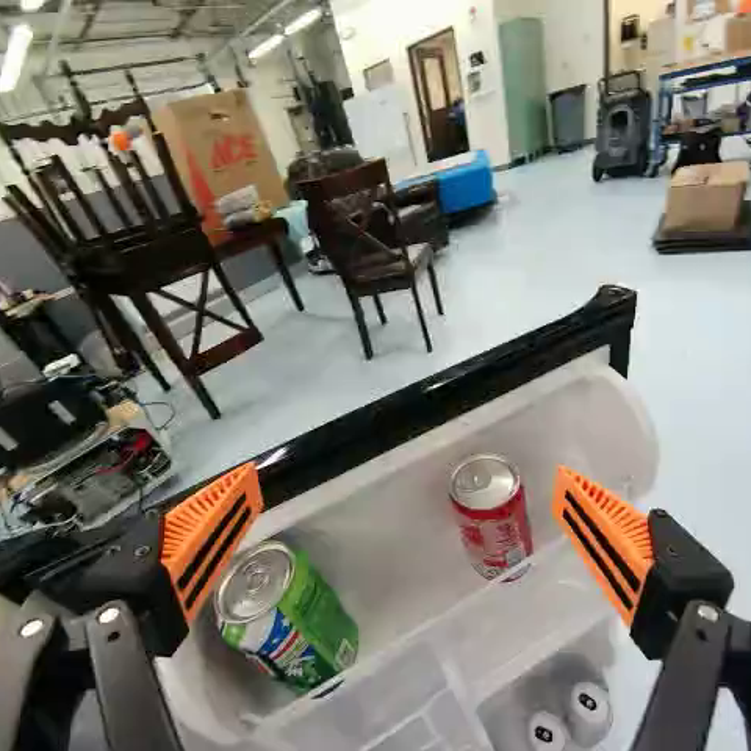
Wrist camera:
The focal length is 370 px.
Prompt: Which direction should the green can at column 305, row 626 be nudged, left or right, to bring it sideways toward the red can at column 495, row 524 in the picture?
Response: Right

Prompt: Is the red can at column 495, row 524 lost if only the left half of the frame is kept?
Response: Yes

